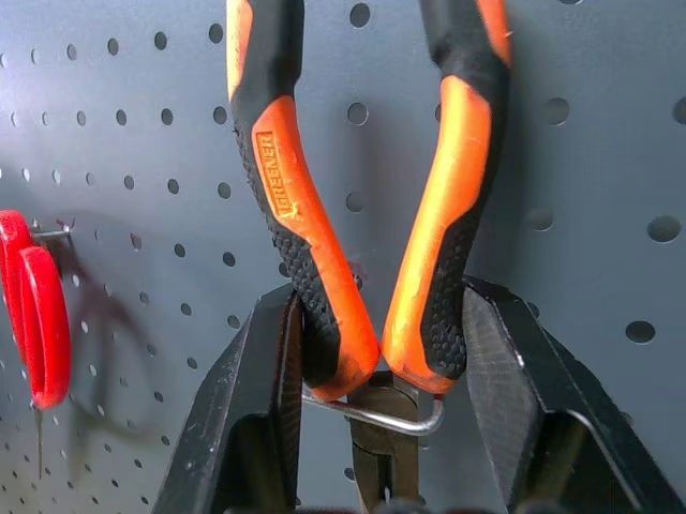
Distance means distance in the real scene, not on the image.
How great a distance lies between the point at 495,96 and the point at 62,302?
0.639 feet

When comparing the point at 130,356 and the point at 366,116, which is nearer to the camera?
the point at 366,116

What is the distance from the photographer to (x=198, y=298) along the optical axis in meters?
0.167

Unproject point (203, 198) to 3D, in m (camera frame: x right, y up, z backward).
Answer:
(-0.048, 0.021, -0.152)

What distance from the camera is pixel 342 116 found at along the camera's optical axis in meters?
0.124

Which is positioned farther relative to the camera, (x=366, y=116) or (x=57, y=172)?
(x=57, y=172)

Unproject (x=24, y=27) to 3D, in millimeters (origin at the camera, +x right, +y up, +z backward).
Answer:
(-132, 97, -177)

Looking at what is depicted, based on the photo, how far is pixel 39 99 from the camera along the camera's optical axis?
183mm

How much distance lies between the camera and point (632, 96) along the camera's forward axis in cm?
9.3

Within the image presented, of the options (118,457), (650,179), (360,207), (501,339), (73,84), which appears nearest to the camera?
(501,339)

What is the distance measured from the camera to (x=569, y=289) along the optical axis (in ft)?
0.360

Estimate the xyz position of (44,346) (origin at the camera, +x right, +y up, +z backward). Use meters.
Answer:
(-0.131, -0.040, -0.187)

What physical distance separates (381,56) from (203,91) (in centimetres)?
6.2

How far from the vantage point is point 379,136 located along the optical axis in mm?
120

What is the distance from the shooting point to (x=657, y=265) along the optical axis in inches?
3.92

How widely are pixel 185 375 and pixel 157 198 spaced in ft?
0.252

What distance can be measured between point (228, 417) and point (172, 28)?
0.133 meters

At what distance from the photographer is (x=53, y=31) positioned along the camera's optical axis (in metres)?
0.169

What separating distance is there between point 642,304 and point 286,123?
9.6cm

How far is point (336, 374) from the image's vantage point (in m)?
0.083

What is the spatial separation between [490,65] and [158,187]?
0.427 feet

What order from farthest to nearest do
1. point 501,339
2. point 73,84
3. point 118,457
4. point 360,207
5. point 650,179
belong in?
point 118,457 → point 73,84 → point 360,207 → point 650,179 → point 501,339

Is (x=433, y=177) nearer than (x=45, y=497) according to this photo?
Yes
